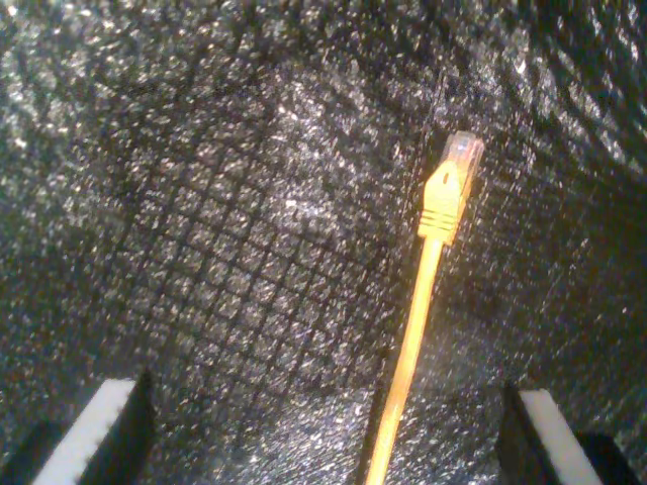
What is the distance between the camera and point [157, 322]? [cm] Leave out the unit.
20.9
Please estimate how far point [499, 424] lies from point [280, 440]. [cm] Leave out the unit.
8.1
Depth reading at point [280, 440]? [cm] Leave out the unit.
21.9
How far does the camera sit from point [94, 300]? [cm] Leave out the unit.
20.6
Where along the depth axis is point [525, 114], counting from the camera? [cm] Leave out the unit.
21.8
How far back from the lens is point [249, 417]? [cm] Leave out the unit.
21.7
